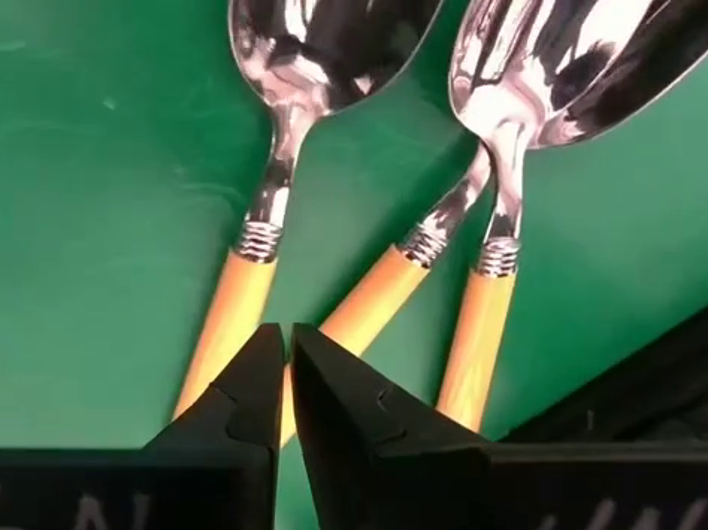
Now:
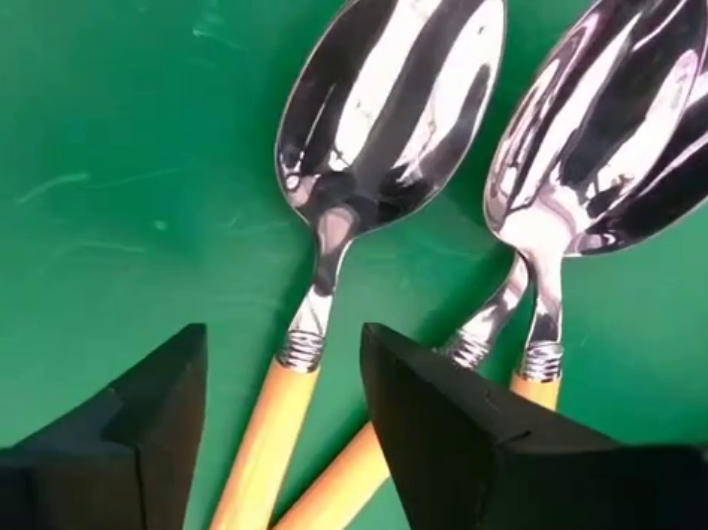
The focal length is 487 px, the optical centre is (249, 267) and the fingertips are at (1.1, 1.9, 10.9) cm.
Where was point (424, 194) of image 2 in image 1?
[387, 73]
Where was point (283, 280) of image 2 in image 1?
[239, 166]
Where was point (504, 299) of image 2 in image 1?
[464, 193]
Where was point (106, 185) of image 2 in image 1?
[48, 55]
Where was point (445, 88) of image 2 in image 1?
out of view
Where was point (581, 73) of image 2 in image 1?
out of view
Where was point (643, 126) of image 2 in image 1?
out of view
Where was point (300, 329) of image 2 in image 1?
[257, 218]
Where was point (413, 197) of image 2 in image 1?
[374, 76]
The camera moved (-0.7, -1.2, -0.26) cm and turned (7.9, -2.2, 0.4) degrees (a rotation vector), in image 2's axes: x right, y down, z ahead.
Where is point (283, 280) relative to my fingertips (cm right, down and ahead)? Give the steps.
Match in image 1: (239, 166)
Lens distortion: small
With the camera's turn undone = (239, 166) rotated by (-7.9, 2.2, -0.4) degrees = (257, 235)
Disparity in y = 235 - 280 = -45 px
Pixels from centre = 235 - 267 = -32 px
Depth = (focal length * move down - pixels from centre * move ahead) / disparity = (487 * (-1.2) - (-32) * (-0.26)) / (-45) = (-584.4 - 8.32) / (-45) = -592.72 / (-45) = 13.2 cm
Right of the camera = (x - centre x) * depth / focal length = (283 - 249) * 13.2 / 487 = 0.9 cm
Down from the camera = (y - centre y) * depth / focal length = (280 - 267) * 13.2 / 487 = 0.4 cm
From the fingertips = (right, down, depth) - fingertips = (0.9, 0.4, 13.2) - (1.1, 1.9, 10.9) = (-0.2, -1.5, 2.3) cm
Between the fingers? no
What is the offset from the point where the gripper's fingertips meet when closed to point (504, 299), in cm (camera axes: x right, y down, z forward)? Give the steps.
Match in image 1: (464, 193)
Lens distortion: small
With the camera's turn undone = (464, 193) rotated by (-7.9, 2.2, -0.4) degrees = (484, 258)
Disparity in y = 258 - 299 = -41 px
Pixels from centre = 258 - 267 = -9 px
Depth = (focal length * move down - pixels from centre * move ahead) / disparity = (487 * (-1.2) - (-9) * (-0.26)) / (-41) = (-584.4 - 2.34) / (-41) = -586.74 / (-41) = 14.3 cm
Right of the camera = (x - centre x) * depth / focal length = (504 - 249) * 14.3 / 487 = 7.5 cm
Down from the camera = (y - centre y) * depth / focal length = (299 - 267) * 14.3 / 487 = 0.9 cm
From the fingertips = (right, down, depth) - fingertips = (7.5, 0.9, 14.3) - (1.1, 1.9, 10.9) = (6.4, -1.0, 3.4) cm
Between the fingers? no
